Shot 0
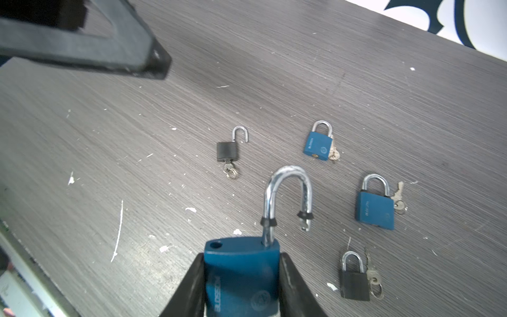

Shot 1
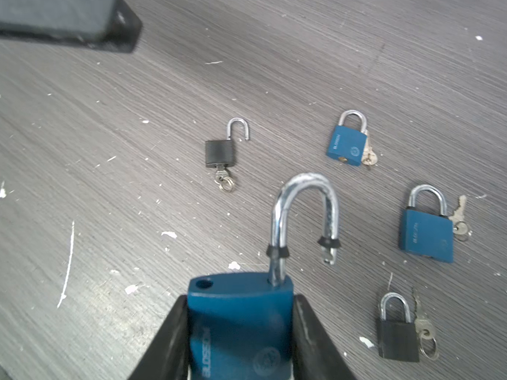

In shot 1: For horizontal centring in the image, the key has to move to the left.
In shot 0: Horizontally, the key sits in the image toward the right.
